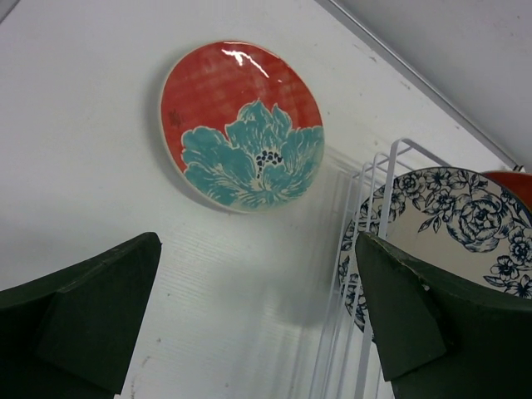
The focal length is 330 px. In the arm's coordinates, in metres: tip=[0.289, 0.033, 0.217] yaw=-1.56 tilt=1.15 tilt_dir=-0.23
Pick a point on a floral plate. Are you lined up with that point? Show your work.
Floral plate: at (243, 129)
Going straight down, the gripper lands at: (164, 258)
Gap right in the picture: about 0.080 m
Gap up in the picture: about 0.155 m
Picture right, in the arm's axes = (cos(yaw), sin(yaw)) = (cos(-1.56), sin(-1.56)) = (0.011, -1.000)
Picture up, in the arm's axes = (-sin(yaw), cos(yaw)) = (1.000, 0.011)
Move = gap right * picture right + gap up * picture up = 0.080 * (0.011, -1.000) + 0.155 * (1.000, 0.011) = (0.156, -0.078) m
Target = tip + move = (0.289, 0.033) + (0.156, -0.078) = (0.445, -0.045) m
Length of the move = sqrt(0.156^2 + (-0.078)^2) = 0.174 m
Lined up (within 0.02 m)? 0.174 >= 0.02, so no
